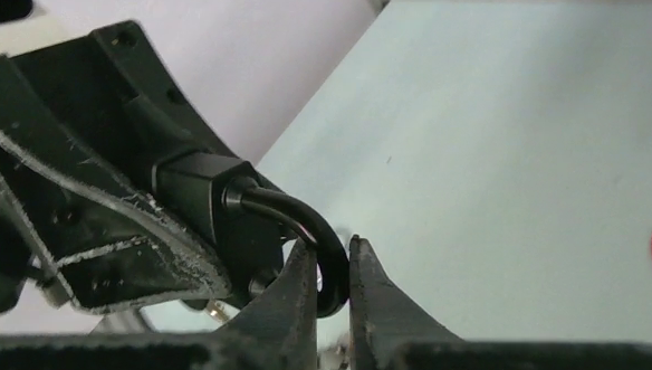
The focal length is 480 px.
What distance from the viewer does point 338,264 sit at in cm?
12.9

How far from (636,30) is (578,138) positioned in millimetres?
160

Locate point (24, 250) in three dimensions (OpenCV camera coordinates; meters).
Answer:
(-0.168, 0.037, 0.269)

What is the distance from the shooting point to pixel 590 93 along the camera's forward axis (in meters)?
0.533

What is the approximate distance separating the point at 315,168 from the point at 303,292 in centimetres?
63.4

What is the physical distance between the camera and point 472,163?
0.569 meters

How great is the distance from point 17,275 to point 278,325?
0.832 feet

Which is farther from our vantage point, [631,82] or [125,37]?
[631,82]

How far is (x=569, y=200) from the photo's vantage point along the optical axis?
47.5cm

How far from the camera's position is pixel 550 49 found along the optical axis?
23.78 inches

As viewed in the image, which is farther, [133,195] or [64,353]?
[133,195]

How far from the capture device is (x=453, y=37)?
28.65 inches

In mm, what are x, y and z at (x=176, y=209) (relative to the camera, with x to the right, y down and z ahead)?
(-49, 8, 158)

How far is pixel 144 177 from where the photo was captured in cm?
16.3

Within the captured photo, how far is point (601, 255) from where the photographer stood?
42.7 cm

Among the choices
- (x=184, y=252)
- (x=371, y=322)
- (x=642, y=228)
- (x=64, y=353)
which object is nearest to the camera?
(x=64, y=353)

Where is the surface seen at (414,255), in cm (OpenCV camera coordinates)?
(10.1, 8.0, 54.1)

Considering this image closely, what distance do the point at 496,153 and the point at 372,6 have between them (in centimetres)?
50.8

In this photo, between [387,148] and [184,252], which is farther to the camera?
[387,148]

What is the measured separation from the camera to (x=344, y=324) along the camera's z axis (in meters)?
0.541

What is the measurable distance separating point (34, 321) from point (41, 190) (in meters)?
0.709

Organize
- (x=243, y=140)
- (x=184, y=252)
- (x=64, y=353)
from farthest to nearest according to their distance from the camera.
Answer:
(x=243, y=140), (x=184, y=252), (x=64, y=353)

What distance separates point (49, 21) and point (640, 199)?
47.6 cm
